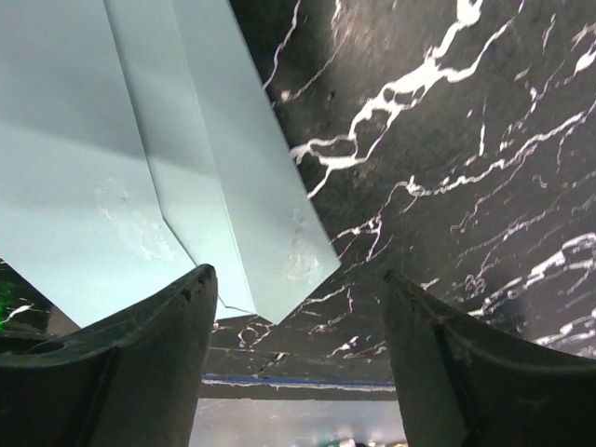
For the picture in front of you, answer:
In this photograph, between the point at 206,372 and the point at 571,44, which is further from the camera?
the point at 206,372

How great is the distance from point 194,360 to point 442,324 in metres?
0.073

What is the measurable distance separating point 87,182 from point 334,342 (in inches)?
9.27

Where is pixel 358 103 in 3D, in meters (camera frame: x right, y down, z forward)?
(0.022, -0.044, 0.149)

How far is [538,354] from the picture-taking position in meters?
0.073

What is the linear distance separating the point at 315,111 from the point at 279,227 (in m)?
0.071

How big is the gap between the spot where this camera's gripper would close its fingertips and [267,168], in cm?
4.9

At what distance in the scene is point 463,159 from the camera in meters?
0.180

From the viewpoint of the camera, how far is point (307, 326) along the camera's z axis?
0.989ft

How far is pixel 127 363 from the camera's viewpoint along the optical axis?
77mm

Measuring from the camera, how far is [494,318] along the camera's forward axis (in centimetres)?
33.8

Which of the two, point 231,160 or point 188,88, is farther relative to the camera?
point 231,160

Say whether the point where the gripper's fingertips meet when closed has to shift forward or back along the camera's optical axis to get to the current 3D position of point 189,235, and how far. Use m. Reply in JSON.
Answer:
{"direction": "forward", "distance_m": 0.050}

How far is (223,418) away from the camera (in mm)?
490

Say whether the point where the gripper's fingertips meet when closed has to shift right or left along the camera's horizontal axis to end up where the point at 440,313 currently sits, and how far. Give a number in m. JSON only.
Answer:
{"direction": "right", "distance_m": 0.036}

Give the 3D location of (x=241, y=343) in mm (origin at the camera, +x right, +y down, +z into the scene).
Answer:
(-43, 93, 312)

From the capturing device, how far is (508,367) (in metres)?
0.060

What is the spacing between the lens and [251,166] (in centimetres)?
16.8

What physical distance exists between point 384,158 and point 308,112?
43 mm

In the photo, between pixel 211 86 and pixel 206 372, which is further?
pixel 206 372

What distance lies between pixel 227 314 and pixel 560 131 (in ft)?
0.696

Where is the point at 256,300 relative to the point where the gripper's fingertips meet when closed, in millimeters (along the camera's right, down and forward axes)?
(-26, 30, 111)

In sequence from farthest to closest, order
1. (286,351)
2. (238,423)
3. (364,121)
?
(238,423) > (286,351) > (364,121)

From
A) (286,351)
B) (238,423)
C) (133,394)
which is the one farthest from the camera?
(238,423)

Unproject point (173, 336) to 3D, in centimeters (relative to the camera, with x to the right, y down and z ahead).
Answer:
(-3.2, 2.9, 10.3)

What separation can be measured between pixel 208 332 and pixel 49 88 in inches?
3.76

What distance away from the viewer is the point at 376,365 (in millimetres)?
400
